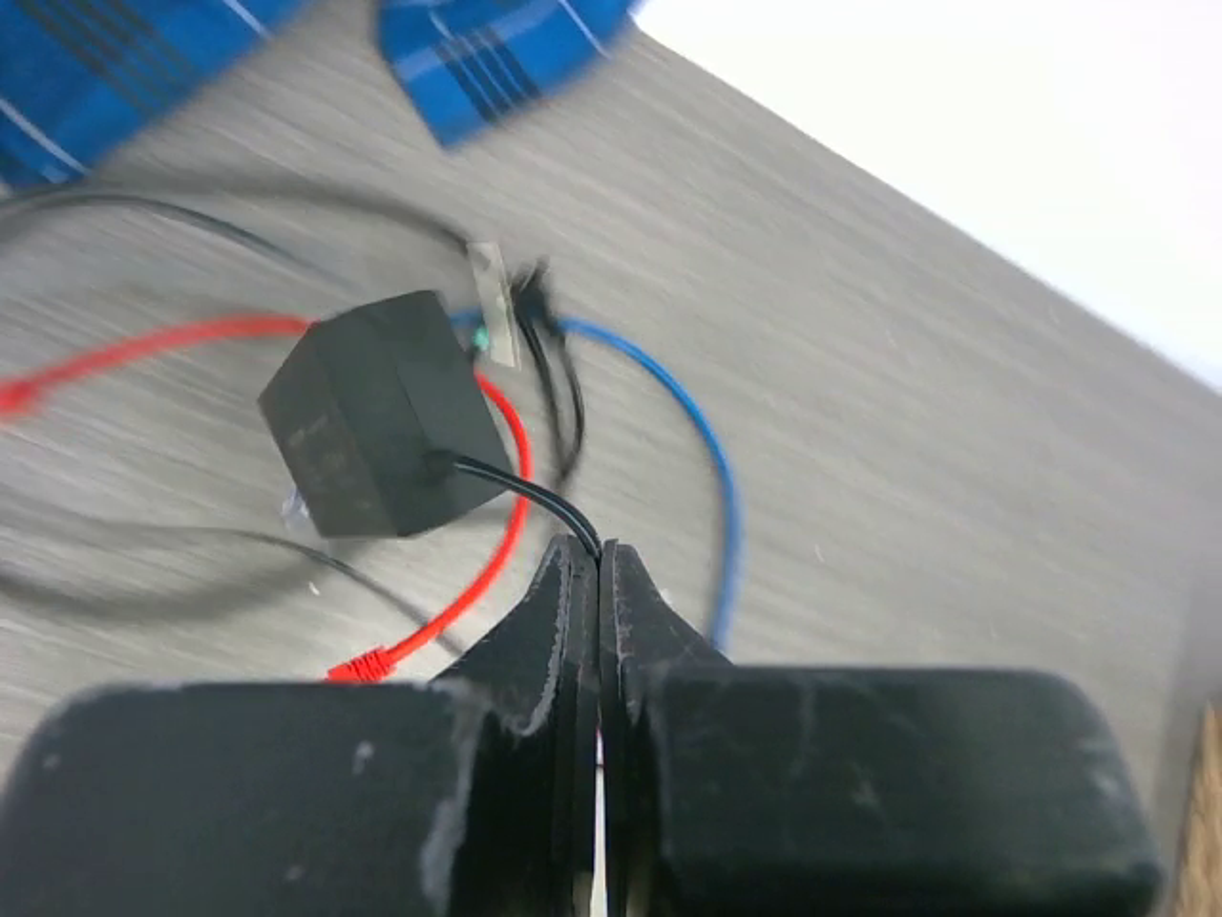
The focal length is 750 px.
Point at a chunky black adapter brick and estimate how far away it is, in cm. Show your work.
Location: (373, 430)
Endpoints: (335, 317), (429, 530)
Size in pixels = sqrt((429 - 335)**2 + (530 - 317)**2) = 233 px
Real size ~ 8.1 cm
Depth = focal length * real size / size in pixels = 750 * 8.1 / 233 = 26.1 cm
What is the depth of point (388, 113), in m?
0.411
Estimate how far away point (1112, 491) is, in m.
0.577
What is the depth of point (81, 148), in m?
0.337
